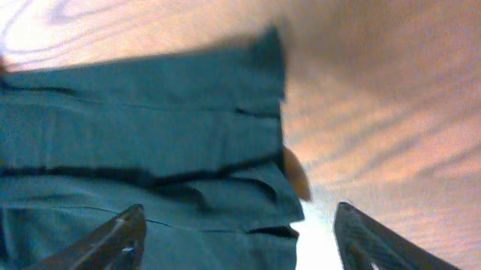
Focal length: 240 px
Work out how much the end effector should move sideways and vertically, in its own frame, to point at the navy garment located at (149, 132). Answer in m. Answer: It's 0.094 m to the left and 0.033 m down in the gripper's frame.
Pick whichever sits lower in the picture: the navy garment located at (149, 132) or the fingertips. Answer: In the picture, the fingertips appear lower than the navy garment located at (149, 132).
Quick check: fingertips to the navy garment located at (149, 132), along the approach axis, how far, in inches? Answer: Approximately 6.3 in.
